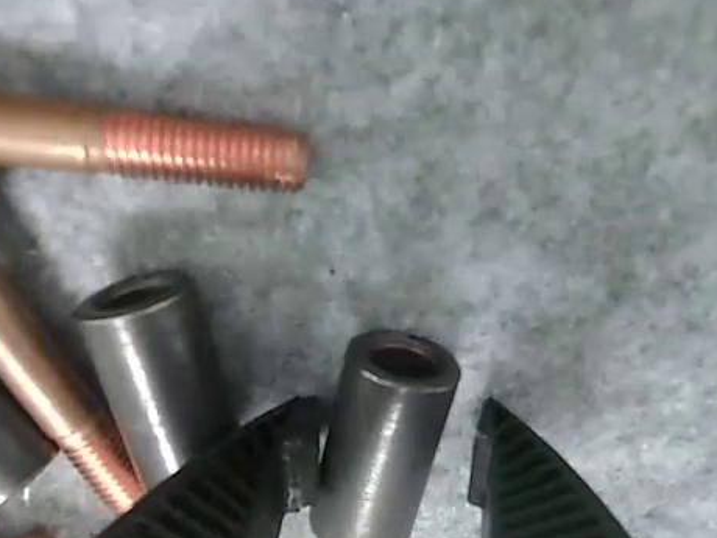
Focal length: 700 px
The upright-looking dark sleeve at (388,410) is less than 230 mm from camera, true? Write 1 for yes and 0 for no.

1

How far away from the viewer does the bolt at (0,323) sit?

Around 107 mm.

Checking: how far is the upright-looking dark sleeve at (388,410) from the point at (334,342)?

It comes to 20 mm.

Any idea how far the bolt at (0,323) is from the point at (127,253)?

About 21 mm.

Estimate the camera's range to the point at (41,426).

Looks like 114 mm.

